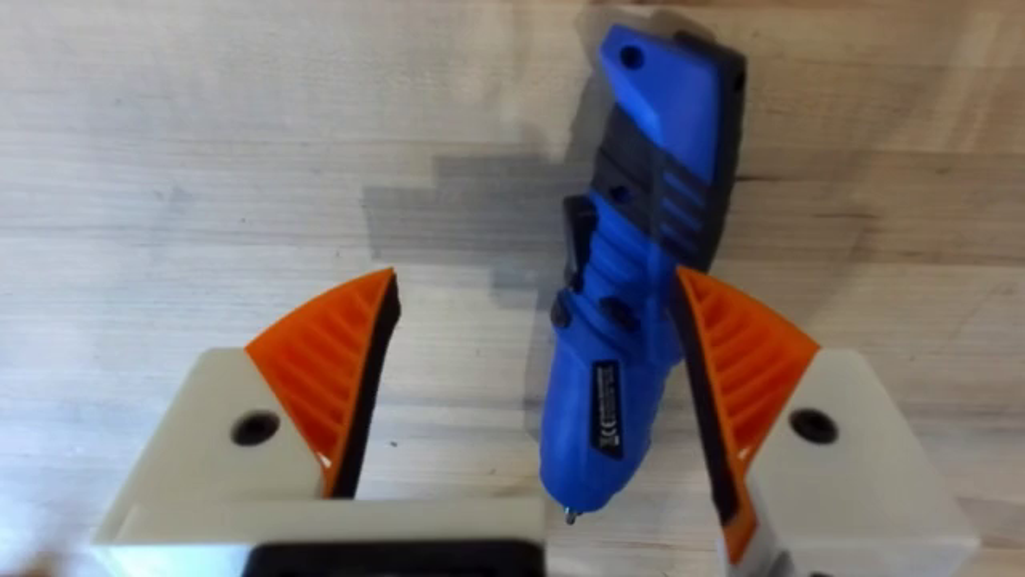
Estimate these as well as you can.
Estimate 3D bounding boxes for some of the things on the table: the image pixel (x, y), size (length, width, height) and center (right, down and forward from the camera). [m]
1. blue cordless screwdriver: [657, 199], [0.200, 0.051, 0.041], [0.040, 0.007, 0.232] m

